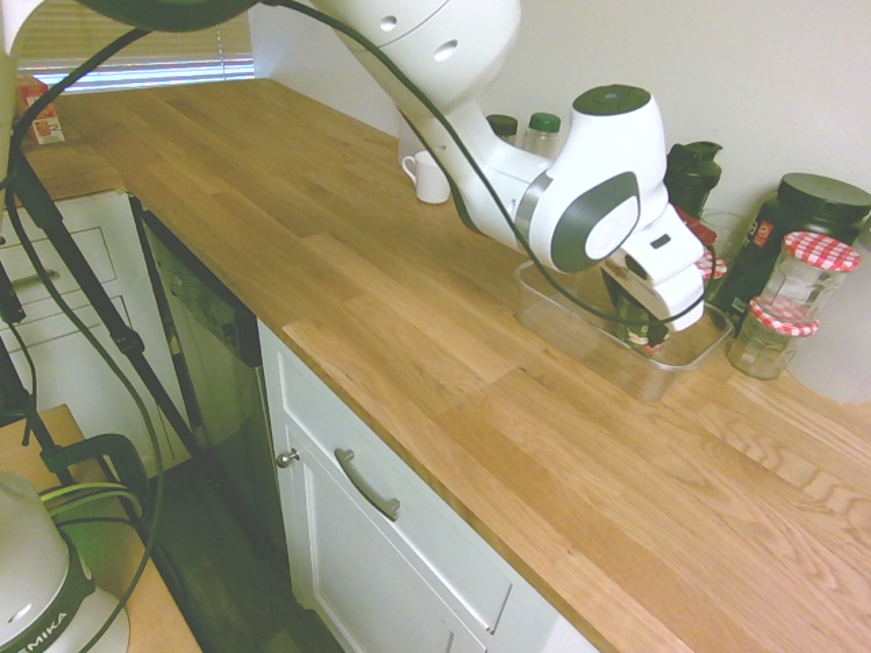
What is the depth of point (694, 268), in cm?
55.0
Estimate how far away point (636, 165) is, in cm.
48.4
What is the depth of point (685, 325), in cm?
57.8
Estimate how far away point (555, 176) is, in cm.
47.8
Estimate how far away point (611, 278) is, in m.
0.694
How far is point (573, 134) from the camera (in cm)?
47.8
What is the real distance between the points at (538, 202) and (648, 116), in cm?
11.8
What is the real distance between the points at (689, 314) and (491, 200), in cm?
24.6
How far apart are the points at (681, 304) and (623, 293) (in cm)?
16.7
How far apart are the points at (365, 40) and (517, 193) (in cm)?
21.7
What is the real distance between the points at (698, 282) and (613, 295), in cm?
17.8
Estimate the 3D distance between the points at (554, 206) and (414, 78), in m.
0.187
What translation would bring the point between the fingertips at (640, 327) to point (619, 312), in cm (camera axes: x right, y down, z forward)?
-2.2, -2.1, 1.6
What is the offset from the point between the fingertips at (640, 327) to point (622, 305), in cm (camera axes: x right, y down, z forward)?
-2.1, -3.0, 0.8
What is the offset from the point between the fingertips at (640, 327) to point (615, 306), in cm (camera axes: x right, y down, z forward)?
-3.0, -2.8, 1.0
